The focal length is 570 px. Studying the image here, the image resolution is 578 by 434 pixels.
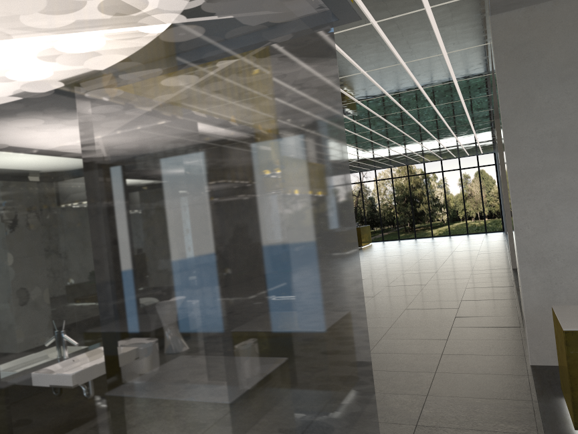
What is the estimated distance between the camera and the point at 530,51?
9688 millimetres

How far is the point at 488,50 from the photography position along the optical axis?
568 inches

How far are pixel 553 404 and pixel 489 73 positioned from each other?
11.2 m

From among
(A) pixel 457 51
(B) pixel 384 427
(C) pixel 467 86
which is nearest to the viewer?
(B) pixel 384 427

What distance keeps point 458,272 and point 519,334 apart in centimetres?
1133

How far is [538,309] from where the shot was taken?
975 cm

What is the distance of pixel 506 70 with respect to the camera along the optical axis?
32.1ft

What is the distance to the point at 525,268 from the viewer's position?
385 inches

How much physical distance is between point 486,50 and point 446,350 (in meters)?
7.15

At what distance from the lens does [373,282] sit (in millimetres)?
22117

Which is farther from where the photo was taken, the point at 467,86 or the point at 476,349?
the point at 467,86

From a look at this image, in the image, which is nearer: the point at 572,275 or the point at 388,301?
the point at 572,275

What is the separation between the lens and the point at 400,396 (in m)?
8.47

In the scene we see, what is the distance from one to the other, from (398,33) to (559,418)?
7.34 meters

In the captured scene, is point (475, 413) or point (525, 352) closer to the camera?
point (475, 413)

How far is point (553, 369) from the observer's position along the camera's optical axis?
9509mm

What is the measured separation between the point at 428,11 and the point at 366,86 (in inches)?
207

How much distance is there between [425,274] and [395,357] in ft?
42.9

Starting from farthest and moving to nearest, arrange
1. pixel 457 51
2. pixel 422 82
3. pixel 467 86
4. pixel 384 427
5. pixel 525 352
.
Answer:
pixel 467 86
pixel 422 82
pixel 457 51
pixel 525 352
pixel 384 427

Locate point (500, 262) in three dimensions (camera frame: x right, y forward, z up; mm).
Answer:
(8130, 25533, -1837)

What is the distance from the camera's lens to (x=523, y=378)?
9.08m

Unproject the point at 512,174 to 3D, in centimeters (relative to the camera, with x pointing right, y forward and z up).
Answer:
(328, 980, 63)

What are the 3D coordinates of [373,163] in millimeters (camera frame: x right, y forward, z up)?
(5725, 43307, 3746)
